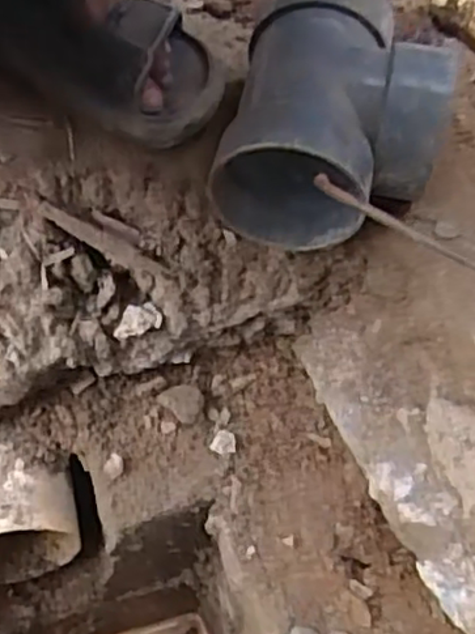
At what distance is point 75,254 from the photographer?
0.559 meters

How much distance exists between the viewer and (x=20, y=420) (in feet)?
1.955

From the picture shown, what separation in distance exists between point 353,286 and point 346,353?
46 millimetres

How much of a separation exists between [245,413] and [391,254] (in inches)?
6.84

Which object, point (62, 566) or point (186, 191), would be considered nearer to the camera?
point (186, 191)

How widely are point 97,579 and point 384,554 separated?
251mm

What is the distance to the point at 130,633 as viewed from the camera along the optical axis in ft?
2.548

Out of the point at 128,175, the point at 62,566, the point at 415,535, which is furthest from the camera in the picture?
the point at 62,566

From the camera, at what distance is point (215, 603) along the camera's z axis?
0.690 meters

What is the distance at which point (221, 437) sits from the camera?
603mm

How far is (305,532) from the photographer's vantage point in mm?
573

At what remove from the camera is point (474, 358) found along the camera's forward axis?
0.472 meters

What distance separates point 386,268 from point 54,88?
26.2 centimetres

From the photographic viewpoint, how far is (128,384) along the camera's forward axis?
0.608 m

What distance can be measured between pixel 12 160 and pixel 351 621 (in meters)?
0.391

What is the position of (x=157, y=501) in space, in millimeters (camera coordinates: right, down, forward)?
(-59, 136, 581)

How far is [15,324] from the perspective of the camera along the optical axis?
54.0cm

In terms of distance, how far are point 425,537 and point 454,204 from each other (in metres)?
0.215

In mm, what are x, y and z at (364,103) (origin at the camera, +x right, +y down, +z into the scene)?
(74, -126, 473)

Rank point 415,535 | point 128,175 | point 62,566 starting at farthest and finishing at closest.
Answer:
point 62,566 → point 128,175 → point 415,535

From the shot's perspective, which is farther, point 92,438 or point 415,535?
point 92,438

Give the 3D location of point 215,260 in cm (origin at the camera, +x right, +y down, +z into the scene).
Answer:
(-1.6, -4.0, 56.3)
